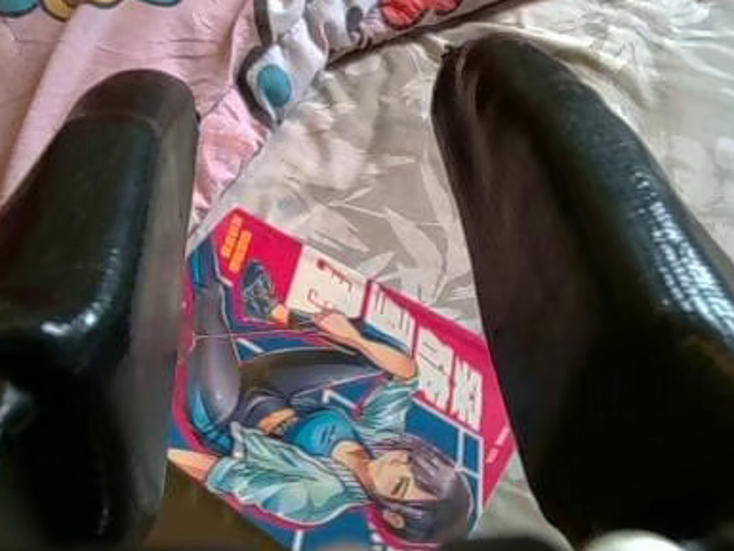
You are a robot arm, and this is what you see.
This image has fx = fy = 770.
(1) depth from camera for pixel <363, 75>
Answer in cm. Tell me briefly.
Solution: Around 57.5 centimetres.
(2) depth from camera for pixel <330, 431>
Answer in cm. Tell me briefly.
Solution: Around 40.3 centimetres.
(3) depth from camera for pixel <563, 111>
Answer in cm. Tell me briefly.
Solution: Around 7.5 centimetres.
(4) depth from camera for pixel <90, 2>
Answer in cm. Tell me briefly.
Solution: Around 50.3 centimetres.
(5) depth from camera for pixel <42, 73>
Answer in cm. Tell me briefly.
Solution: Around 48.4 centimetres.
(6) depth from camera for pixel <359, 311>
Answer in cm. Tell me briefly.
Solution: Around 44.5 centimetres.
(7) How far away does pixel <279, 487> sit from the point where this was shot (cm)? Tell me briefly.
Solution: It's about 38.5 centimetres away.
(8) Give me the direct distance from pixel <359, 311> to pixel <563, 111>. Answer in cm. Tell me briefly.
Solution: approx 37.3 centimetres
